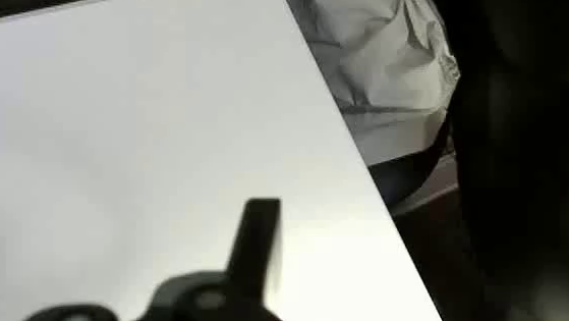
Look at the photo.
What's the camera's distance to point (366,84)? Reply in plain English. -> Somewhere near 32.9 inches.
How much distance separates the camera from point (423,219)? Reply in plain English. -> 55.2 inches.
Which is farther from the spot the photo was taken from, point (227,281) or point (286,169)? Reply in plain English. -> point (286,169)
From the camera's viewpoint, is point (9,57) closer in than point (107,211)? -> Yes
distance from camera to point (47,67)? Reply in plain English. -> 23.2 inches, roughly.
